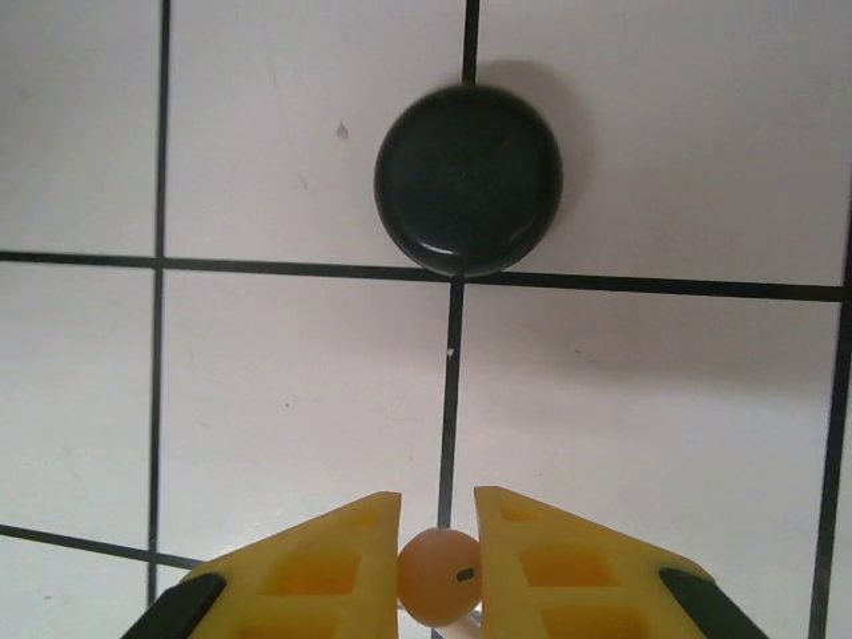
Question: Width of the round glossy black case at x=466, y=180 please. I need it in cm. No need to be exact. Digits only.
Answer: 5

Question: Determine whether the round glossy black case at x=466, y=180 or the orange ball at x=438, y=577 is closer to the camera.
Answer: orange ball

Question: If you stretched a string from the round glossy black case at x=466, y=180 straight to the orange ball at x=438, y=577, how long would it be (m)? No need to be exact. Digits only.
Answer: 0.09

